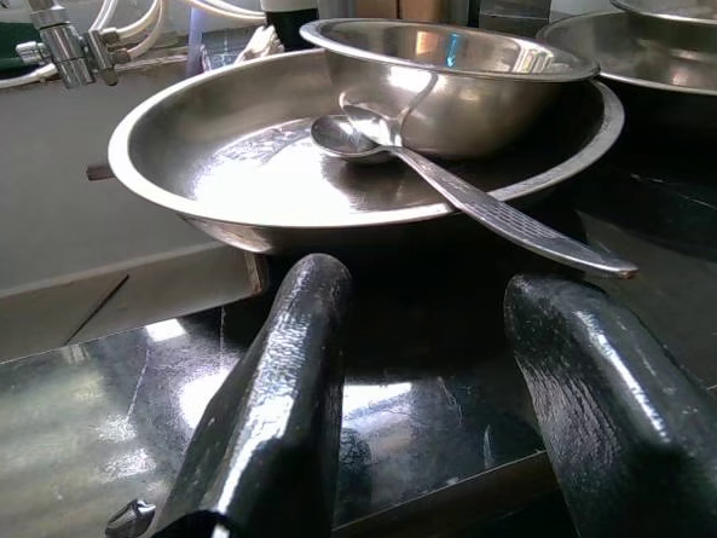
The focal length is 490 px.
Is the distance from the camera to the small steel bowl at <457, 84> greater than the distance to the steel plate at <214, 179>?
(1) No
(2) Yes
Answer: (1) No
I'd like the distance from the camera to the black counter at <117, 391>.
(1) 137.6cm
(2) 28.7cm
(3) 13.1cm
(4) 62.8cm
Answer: (3) 13.1cm
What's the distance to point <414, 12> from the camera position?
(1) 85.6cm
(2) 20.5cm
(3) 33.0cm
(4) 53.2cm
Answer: (3) 33.0cm
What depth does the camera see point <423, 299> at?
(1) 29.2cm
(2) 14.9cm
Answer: (2) 14.9cm
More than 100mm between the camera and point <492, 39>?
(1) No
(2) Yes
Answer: (2) Yes
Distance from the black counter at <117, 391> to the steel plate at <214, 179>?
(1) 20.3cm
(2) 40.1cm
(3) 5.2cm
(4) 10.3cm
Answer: (4) 10.3cm
